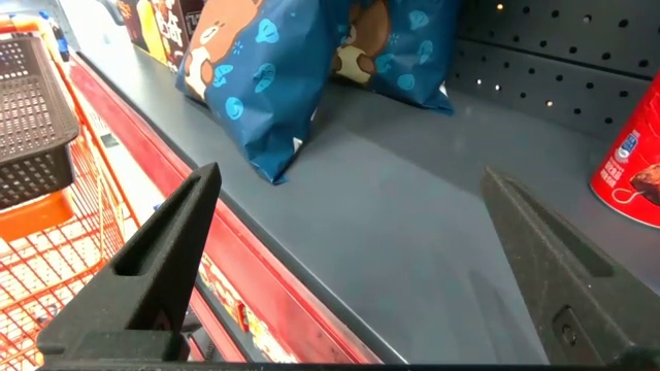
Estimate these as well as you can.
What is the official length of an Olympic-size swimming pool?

50 metres

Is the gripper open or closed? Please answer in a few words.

The gripper is open.

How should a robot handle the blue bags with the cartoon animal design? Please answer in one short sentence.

It should grip them gently to avoid crushing the contents or tearing the packaging.

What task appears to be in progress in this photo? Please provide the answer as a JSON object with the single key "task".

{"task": "handling packaged goods on a store shelf"}

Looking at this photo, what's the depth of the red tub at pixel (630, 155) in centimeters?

22.8cm

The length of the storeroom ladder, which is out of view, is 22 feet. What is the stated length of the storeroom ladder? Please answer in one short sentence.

The storeroom ladder is stated to be 22 feet long.

